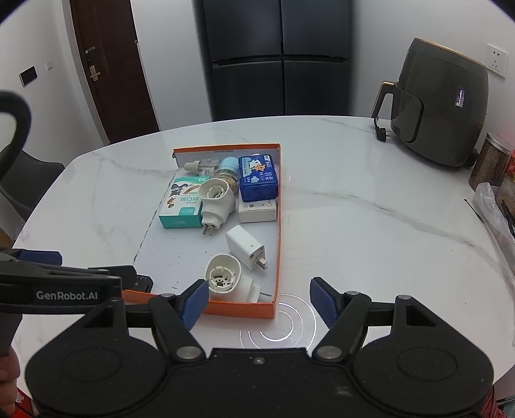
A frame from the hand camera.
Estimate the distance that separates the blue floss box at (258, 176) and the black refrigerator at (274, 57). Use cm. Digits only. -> 118.0
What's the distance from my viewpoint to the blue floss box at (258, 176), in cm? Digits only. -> 36.8
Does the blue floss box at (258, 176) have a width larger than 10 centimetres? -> Nope.
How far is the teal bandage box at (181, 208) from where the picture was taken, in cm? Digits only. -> 37.3
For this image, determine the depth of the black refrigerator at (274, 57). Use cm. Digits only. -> 113.4
